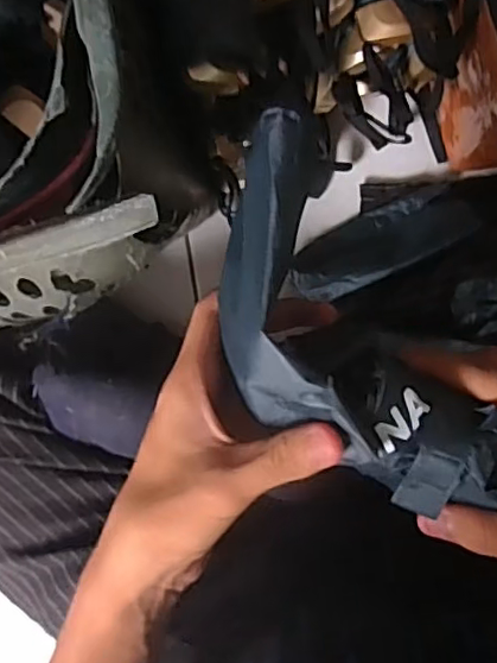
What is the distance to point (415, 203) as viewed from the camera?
1.891ft

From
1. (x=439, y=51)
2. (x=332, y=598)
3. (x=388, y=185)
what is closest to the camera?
(x=332, y=598)

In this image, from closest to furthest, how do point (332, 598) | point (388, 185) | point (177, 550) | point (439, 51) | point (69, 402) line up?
point (177, 550) → point (332, 598) → point (439, 51) → point (69, 402) → point (388, 185)

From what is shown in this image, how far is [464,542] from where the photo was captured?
290mm

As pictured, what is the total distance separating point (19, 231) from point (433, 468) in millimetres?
199

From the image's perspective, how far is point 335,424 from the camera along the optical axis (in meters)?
0.261

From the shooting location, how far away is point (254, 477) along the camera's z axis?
0.278 m

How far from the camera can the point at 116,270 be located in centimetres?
32.8

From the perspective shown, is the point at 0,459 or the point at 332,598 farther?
the point at 0,459

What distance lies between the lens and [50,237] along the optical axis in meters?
0.292

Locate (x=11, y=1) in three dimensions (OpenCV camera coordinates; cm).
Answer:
(-15.7, -21.9, 44.7)

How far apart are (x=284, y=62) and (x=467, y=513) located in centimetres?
33.8

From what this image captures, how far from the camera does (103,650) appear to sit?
30.2 centimetres

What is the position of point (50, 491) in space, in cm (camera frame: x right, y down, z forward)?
(-14.4, 11.5, 52.6)

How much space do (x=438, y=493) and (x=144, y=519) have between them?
120 millimetres

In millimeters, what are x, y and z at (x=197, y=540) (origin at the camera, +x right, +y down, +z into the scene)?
(-20, 83, 288)

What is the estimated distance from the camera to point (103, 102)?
28.5 cm

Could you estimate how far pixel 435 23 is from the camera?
0.432 m

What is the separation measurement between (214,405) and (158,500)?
0.146 feet

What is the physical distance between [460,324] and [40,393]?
305mm

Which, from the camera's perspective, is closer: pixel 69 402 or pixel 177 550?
pixel 177 550
